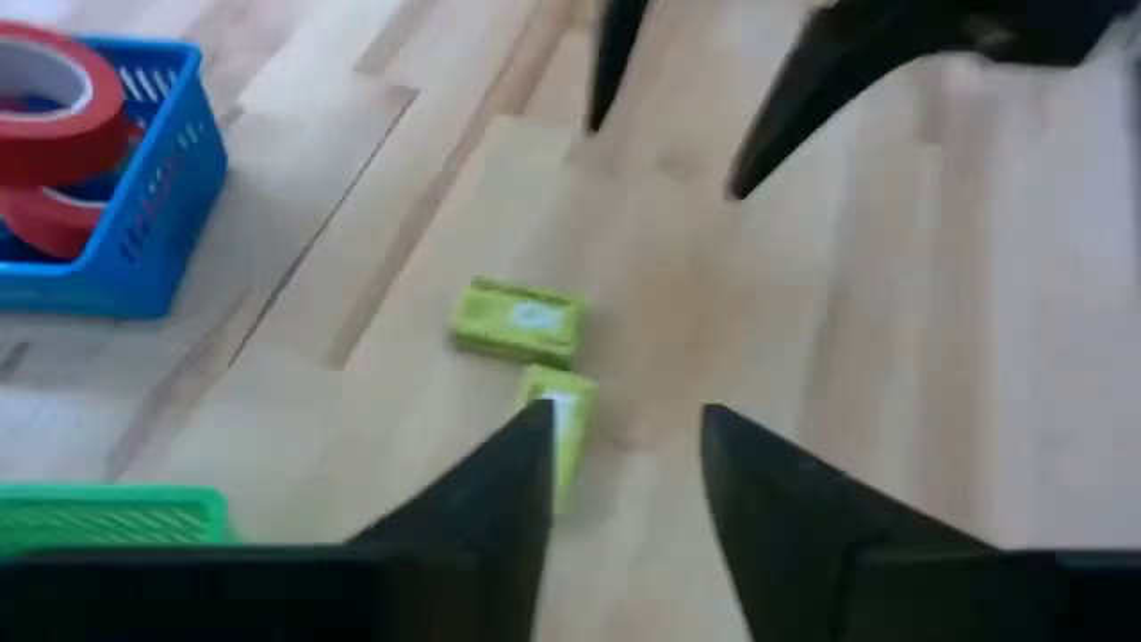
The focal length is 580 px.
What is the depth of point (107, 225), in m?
0.191
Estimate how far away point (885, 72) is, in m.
0.166
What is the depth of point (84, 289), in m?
0.198
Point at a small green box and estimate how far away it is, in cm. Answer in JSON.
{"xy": [517, 323], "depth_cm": 22.1}
